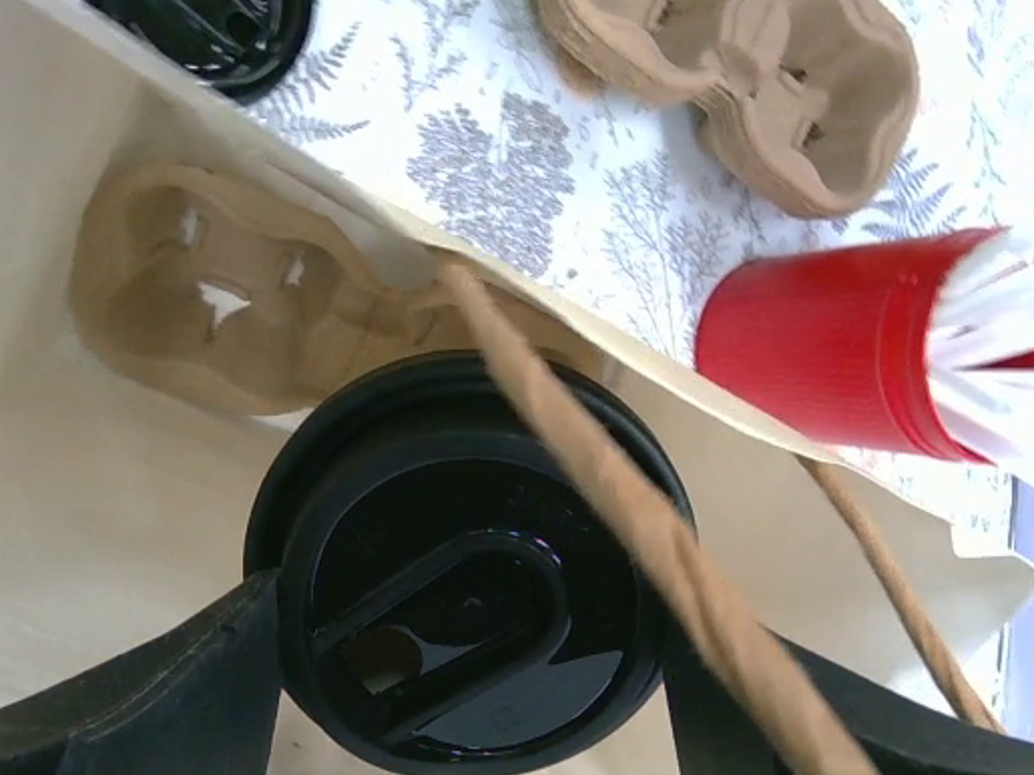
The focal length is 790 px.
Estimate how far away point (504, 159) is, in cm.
39.9
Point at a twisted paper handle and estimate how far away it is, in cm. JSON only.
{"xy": [745, 657], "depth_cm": 10.2}
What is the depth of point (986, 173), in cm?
52.1
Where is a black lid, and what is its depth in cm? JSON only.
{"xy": [472, 627], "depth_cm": 14.7}
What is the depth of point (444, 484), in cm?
13.8
